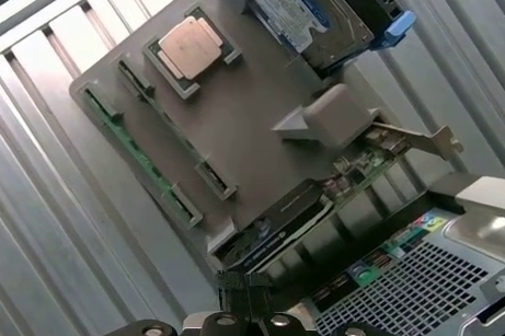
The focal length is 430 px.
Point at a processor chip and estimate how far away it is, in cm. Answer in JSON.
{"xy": [192, 44], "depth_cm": 36.0}
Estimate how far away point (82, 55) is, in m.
0.380
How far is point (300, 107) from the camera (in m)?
0.376
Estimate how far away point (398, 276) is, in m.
0.309
